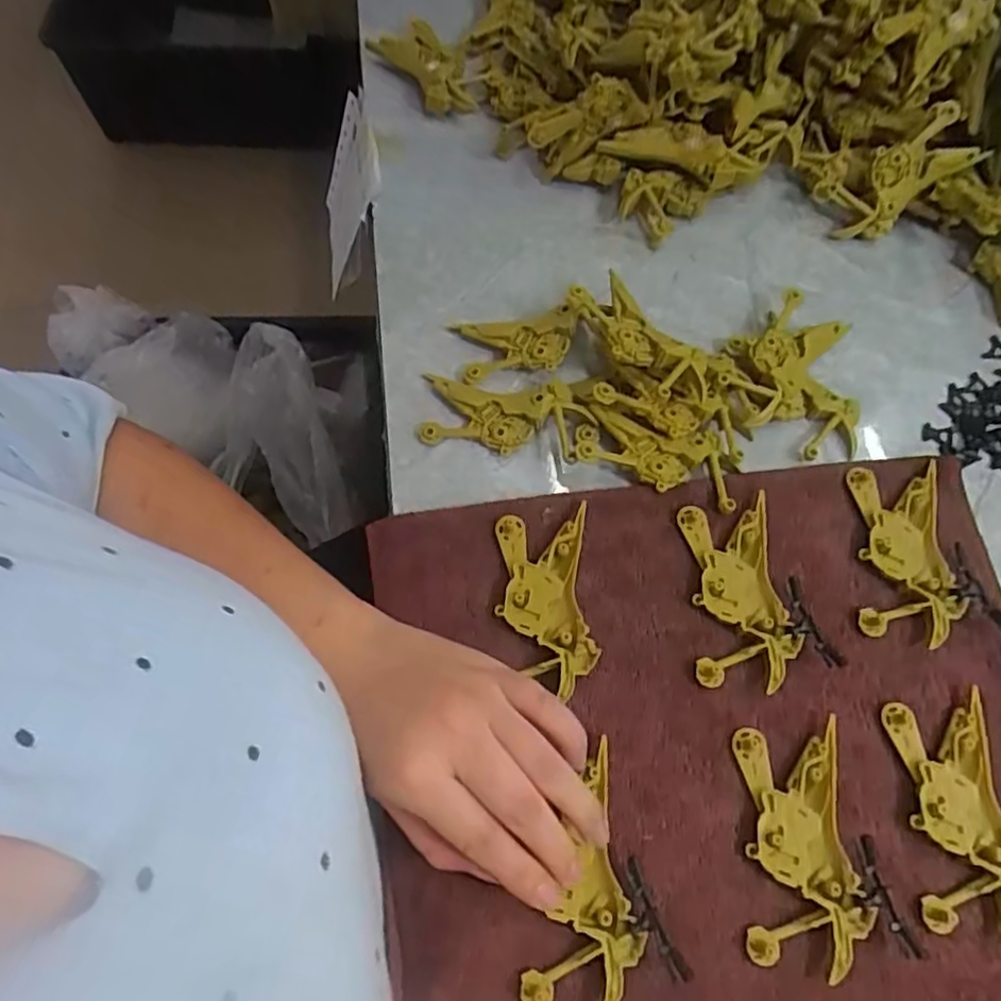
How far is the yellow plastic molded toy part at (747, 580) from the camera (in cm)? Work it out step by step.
Edge pixels: (757, 493), (781, 687)
Actual span ≈ 10.4 cm
Apparent span = √((781 - 757)² + (687 - 493)²) = 195 px
Focal length ≈ 700 px
Depth = focal length × actual span / apparent span = 700 × 10.4 / 195 = 37.3 cm
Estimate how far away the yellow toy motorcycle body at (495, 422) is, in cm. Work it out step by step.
Edge pixels: (418, 428), (570, 438)
Actual span ≈ 9.0 cm
Apparent span = √((570 - 418)² + (438 - 428)²) = 152 px
Depth = focal length × actual span / apparent span = 700 × 9.0 / 152 = 41.4 cm
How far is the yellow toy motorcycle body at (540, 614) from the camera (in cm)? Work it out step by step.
Edge pixels: (584, 501), (565, 702)
Actual span ≈ 10.5 cm
Apparent span = √((584 - 565)² + (702 - 501)²) = 202 px
Depth = focal length × actual span / apparent span = 700 × 10.5 / 202 = 36.4 cm
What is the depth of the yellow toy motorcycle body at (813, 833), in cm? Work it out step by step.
Edge pixels: (828, 716), (845, 977)
Actual span ≈ 12.0 cm
Apparent span = √((845 - 828)² + (977 - 716)²) = 262 px
Depth = focal length × actual span / apparent span = 700 × 12.0 / 262 = 32.1 cm
